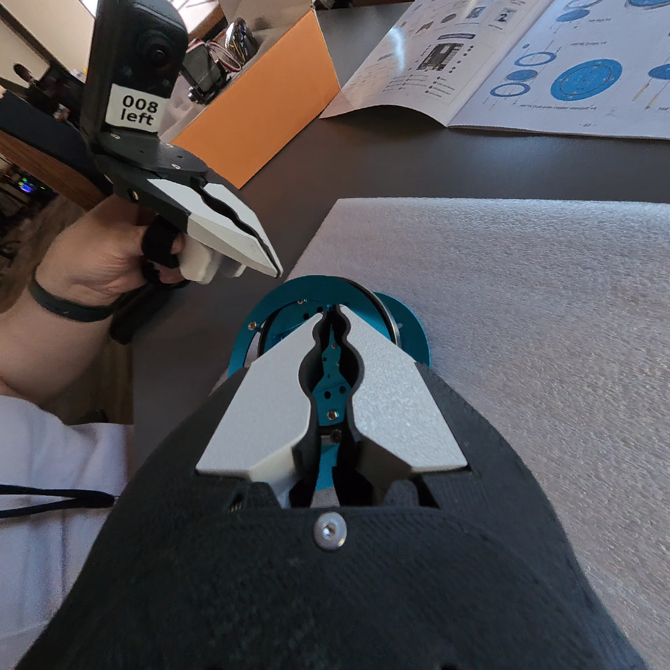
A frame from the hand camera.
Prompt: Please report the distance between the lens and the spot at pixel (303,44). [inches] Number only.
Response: 12.9

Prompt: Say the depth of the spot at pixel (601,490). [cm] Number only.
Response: 11.3

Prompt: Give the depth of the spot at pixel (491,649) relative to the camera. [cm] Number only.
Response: 3.8

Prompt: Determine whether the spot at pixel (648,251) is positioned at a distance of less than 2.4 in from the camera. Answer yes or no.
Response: no

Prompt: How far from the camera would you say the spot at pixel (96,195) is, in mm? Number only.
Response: 2005

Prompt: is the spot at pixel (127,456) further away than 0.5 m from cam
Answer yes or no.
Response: no

